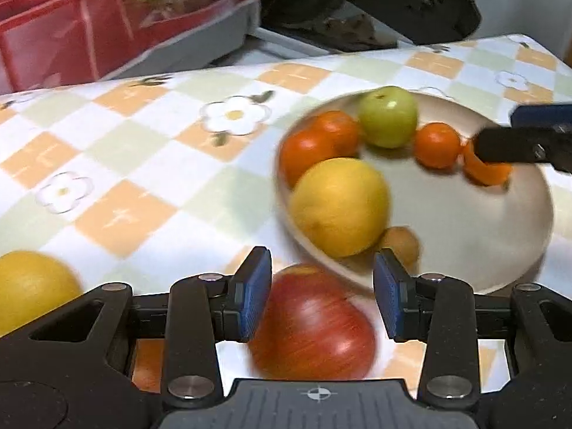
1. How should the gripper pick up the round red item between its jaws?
Close the jaws slowly around its sides and squeeze gently so it isn't bruised.
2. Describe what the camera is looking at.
A table with a checked, flowered covering holds a shallow round dish of mixed fruit, including orange, yellow and green pieces. More round fruit sits on the table outside the dish, and the dark jaws of a gripper reach in from the bottom edge.
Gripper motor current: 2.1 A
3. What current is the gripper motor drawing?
The gripper motor is drawing 2.1 A.
4. The green apple at (x=386, y=115) — how wide is it in reality (millimetres)? Number only.
48
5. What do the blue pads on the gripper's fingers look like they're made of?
Plastic or rubber
6. How wide is the big yellow citrus at (x=339, y=207), so I know how far to open the claw (millimetres)? Number only.
58
7. Who is nearer to the camera, the yellow lemon at (x=27, y=289) or the green apple at (x=386, y=115)?
yellow lemon
